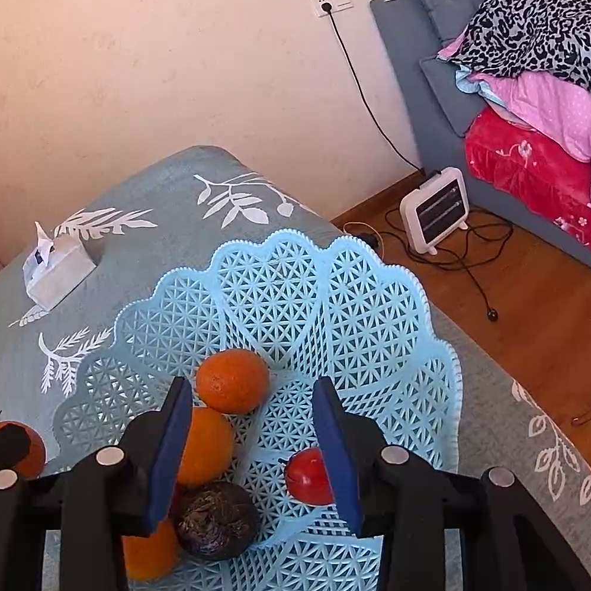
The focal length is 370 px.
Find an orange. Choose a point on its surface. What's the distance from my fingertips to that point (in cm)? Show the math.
Where the fingertips would meet: at (251, 397), depth ≈ 12.9 cm
Orange: at (234, 377), depth ≈ 17.8 cm
Ahead = object depth - fingertip depth = 17.8 - 12.9 = 4.9 cm
Right of the fingertips ≈ -0.8 cm
Down from the fingertips ≈ 0.3 cm
Total distance = √(ahead² + right² + down²) = √(4.9² + (-0.8)² + 0.3²) = 5.0 cm
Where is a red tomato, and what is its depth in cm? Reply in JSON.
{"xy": [307, 478], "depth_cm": 13.2}
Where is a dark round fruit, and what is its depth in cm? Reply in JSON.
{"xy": [215, 519], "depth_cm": 13.6}
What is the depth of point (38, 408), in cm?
29.2
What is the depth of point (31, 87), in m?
0.879
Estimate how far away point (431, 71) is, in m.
1.014
